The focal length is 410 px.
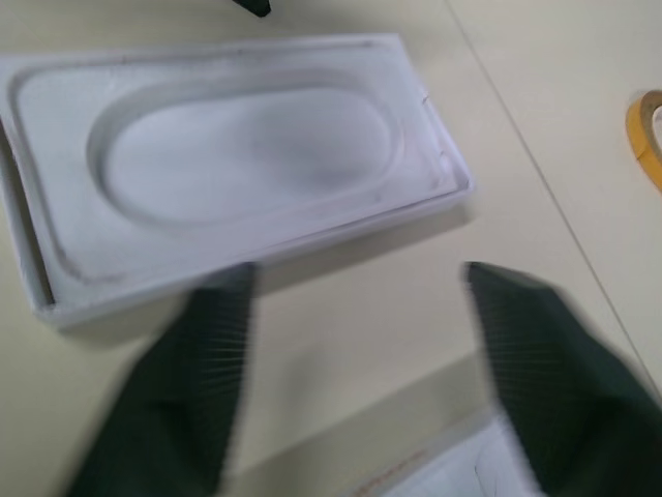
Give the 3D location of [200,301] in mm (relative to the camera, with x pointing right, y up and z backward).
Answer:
(-24, -10, -78)

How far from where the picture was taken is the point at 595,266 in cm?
23.0

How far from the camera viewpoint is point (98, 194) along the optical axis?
13.2 centimetres

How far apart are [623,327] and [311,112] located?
0.658 feet

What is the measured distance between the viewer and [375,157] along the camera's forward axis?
7.46 inches

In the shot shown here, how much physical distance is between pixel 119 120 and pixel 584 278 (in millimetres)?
239

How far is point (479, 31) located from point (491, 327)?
25.5cm

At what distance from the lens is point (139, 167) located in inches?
5.75

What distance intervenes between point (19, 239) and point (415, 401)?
0.144 m

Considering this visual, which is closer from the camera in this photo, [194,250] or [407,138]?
[194,250]

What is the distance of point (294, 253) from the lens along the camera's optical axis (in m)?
0.155

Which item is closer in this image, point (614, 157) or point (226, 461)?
point (226, 461)

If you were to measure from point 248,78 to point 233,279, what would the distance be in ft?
0.379

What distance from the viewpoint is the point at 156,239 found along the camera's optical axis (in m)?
0.133

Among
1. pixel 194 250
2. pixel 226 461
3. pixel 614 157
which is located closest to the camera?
pixel 226 461

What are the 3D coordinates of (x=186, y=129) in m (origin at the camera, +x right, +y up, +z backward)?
(-0.055, 0.046, -0.160)

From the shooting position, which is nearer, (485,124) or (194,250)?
(194,250)

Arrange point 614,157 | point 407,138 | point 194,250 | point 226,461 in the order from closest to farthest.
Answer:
point 226,461, point 194,250, point 407,138, point 614,157

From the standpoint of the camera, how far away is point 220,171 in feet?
0.518

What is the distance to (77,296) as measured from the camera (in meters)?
0.118

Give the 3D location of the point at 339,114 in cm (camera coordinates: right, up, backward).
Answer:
(0.7, 6.3, -19.2)

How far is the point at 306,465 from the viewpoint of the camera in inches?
5.25

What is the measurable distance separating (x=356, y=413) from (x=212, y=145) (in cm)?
11.5
